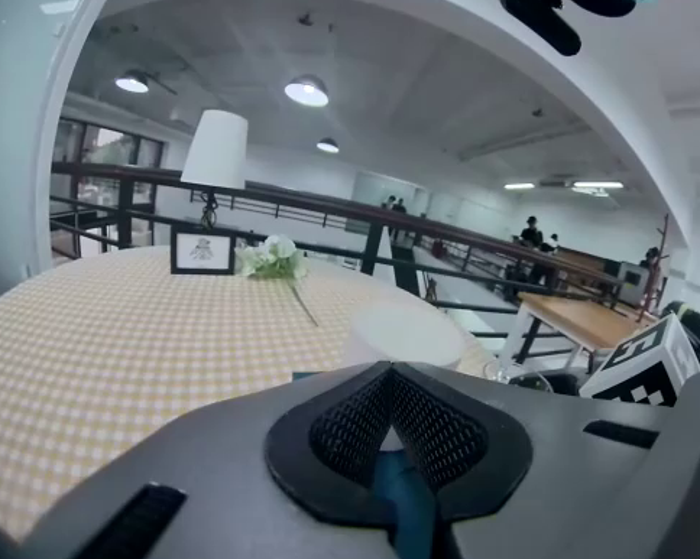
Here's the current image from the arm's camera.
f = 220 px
From the lens, the white flower at 272,259 is about 53.8 centimetres away.
From the lens, the lamp at 216,152 is about 41.5 centimetres away.
From the lens, the surface at 574,350 is about 114.9 centimetres away.
From the lens, the surface at 476,65 is about 171.8 centimetres away.
From the lens, the surface at 378,338 is about 13.0 centimetres away.
From the lens, the surface at 544,289 is about 112.7 centimetres away.
The vector from the lamp at 216,152 to the white flower at 272,259 has a length of 28.1 centimetres.
The distance between the lens and the surface at 515,137 is 294.0 centimetres.
